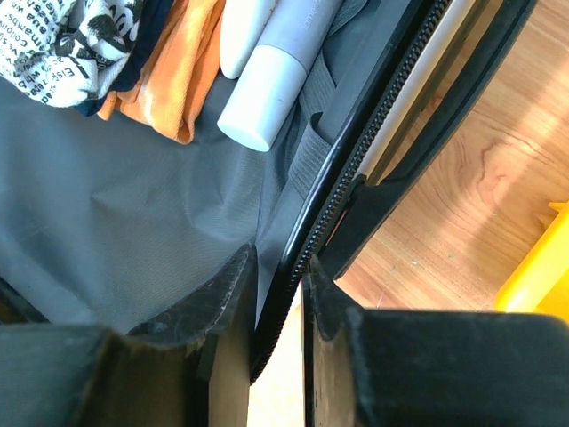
measured depth of the point at [471, 197]	0.210 metres.
sensor-to-point at [142, 206] distance	0.246 metres.
d(the point at [42, 31], the point at [142, 206])	0.109 metres.
the point at [43, 184]/the point at [189, 25] closer to camera	The point at [189, 25].
camera distance difference the point at [162, 199] vs the point at [42, 31]	0.073 metres.
